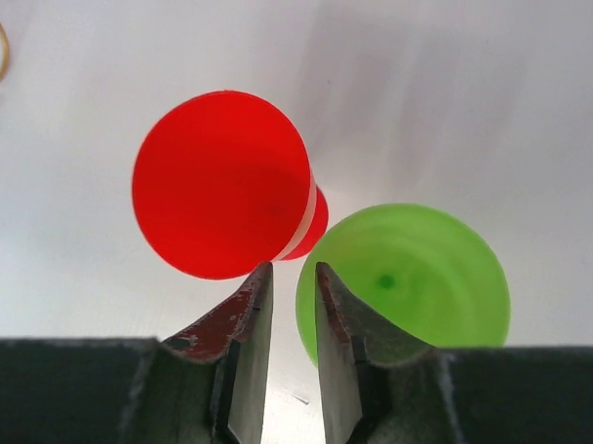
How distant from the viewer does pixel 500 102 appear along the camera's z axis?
308 mm

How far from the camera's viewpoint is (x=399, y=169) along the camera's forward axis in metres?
0.32

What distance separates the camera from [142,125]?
0.36 metres

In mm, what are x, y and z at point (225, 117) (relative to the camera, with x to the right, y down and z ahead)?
(-33, -48, 176)

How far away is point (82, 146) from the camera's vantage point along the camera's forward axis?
0.37 m

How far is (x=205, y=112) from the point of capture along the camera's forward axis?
177 millimetres

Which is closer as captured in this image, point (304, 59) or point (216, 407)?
point (216, 407)

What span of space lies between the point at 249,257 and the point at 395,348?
102mm

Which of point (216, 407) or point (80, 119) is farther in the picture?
point (80, 119)

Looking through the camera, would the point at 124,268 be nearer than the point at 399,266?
No

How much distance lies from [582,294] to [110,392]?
1.143ft

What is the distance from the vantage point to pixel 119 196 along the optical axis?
36.1cm

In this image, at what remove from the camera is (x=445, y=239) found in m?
0.16

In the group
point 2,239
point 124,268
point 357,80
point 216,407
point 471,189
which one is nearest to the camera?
point 216,407

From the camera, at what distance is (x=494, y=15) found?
0.31 m

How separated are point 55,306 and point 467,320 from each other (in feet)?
1.22

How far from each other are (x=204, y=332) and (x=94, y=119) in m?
0.36

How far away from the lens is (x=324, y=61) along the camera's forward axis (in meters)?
0.34

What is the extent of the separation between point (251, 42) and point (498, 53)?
0.21 meters

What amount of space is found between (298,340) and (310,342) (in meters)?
0.17

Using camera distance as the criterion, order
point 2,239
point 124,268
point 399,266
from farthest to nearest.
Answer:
point 2,239 > point 124,268 > point 399,266

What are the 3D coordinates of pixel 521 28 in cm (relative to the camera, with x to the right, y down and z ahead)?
(18.4, -15.8, 30.9)

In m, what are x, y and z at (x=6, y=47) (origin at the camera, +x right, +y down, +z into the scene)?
(-0.301, -0.182, 0.395)
